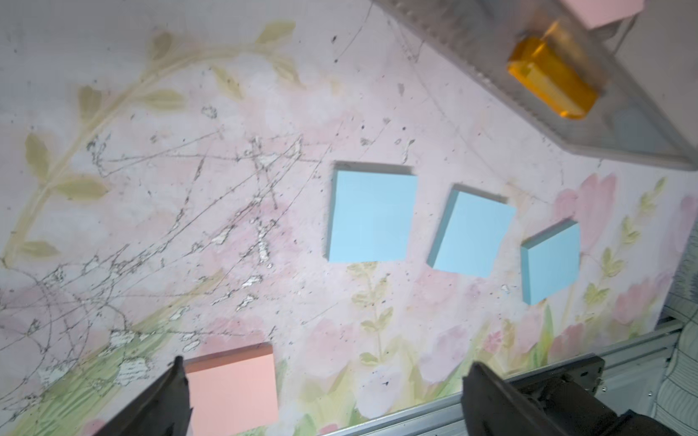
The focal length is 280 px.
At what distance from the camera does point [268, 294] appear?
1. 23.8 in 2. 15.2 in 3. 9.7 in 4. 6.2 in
3
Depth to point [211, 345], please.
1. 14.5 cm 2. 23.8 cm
2
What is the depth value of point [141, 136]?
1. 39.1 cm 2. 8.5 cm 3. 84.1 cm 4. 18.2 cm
4
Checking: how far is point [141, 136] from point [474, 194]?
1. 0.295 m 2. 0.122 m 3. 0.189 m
1
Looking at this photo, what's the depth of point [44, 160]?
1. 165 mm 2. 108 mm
1
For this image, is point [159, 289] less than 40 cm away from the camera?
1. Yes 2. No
1
